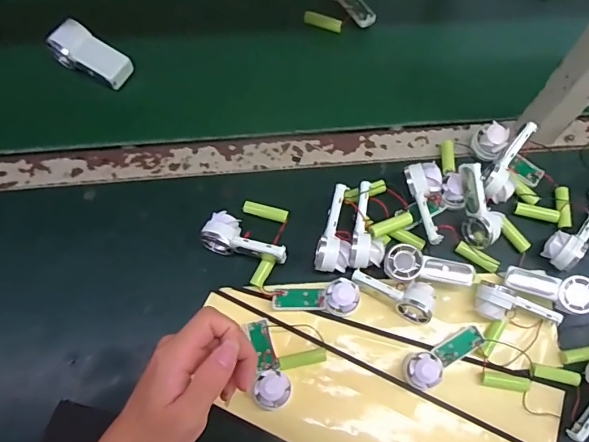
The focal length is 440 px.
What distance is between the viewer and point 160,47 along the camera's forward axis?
60.8 cm

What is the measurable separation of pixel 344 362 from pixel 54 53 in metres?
0.502

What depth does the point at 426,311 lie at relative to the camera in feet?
1.427

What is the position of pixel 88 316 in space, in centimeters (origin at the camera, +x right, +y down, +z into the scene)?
(-21.5, 10.5, 47.9)

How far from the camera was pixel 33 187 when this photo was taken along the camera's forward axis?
53.4 centimetres

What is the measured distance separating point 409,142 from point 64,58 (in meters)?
0.429

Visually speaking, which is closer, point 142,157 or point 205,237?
point 205,237

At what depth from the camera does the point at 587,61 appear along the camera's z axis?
406 mm

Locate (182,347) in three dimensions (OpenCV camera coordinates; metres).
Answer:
(-0.077, 0.091, 0.309)

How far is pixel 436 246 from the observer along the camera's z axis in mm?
482

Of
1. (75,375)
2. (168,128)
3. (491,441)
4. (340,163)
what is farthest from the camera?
(168,128)

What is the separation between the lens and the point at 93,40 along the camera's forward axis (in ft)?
1.919

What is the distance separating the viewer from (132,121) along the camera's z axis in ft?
2.026

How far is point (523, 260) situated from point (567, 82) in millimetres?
188

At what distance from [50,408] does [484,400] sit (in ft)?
1.445

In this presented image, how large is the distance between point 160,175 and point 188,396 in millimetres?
305

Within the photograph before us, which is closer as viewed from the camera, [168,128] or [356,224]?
[356,224]

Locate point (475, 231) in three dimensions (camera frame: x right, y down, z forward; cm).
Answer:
(20.6, 1.4, 47.7)

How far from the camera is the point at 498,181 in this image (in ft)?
1.553

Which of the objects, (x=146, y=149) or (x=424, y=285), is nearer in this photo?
(x=424, y=285)

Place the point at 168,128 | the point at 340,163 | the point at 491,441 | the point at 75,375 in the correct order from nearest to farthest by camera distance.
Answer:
the point at 491,441
the point at 75,375
the point at 340,163
the point at 168,128

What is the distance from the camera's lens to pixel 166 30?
2.016 ft

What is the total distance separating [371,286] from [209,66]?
38.3 centimetres
